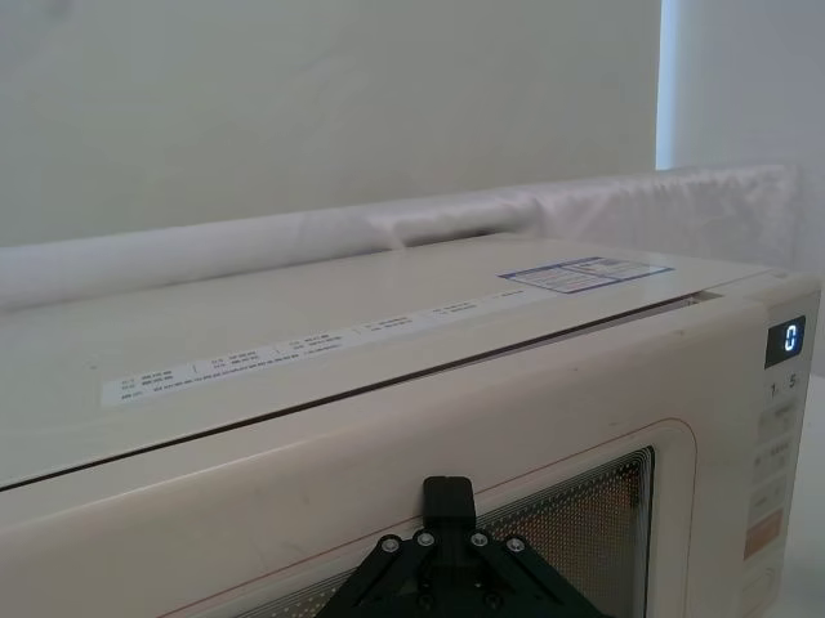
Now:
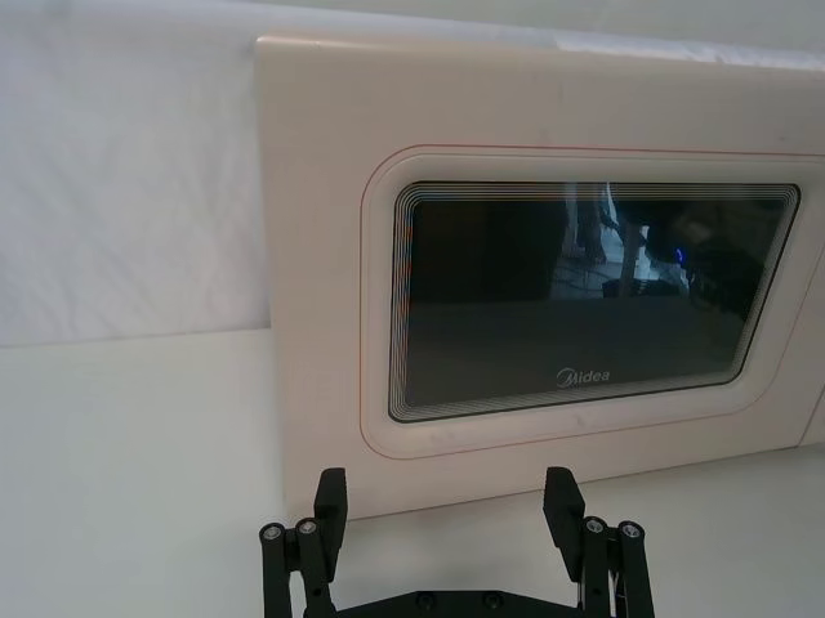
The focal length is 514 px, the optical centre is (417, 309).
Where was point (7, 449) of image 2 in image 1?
out of view
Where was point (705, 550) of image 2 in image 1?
out of view
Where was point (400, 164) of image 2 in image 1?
out of view
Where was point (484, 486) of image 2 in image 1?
out of view
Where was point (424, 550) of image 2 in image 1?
out of view
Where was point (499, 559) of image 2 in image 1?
out of view
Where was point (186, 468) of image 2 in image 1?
out of view
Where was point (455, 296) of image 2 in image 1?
out of view
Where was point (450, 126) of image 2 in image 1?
[143, 597]
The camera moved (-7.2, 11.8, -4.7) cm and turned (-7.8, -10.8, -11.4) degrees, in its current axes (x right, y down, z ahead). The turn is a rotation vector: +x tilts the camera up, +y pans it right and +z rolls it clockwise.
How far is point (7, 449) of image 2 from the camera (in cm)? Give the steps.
In image 1: out of view, so can't triangulate
Depth ≈ 34.2 cm
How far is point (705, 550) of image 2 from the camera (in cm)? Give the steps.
In image 1: out of view, so can't triangulate
Depth ≈ 28.7 cm
